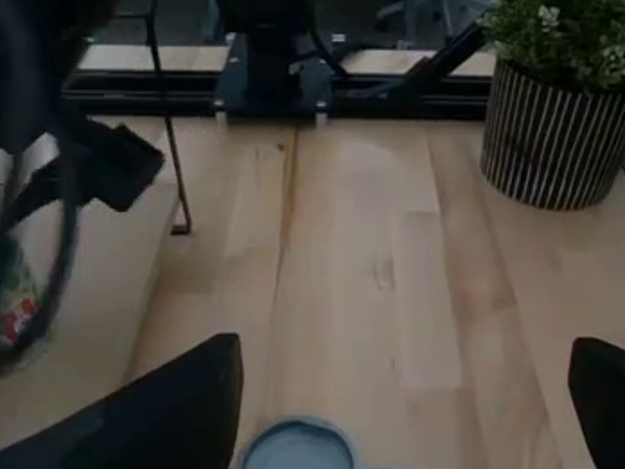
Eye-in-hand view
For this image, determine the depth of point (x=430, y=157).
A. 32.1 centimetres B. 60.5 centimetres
B. 60.5 centimetres
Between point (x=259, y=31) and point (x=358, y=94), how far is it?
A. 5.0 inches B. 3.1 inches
A. 5.0 inches
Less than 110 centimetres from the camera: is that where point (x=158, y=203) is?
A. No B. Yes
B. Yes
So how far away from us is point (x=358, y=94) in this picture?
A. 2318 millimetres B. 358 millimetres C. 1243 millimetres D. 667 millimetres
D. 667 millimetres
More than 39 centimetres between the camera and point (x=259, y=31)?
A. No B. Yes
B. Yes
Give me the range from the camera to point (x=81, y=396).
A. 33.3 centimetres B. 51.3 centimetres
A. 33.3 centimetres
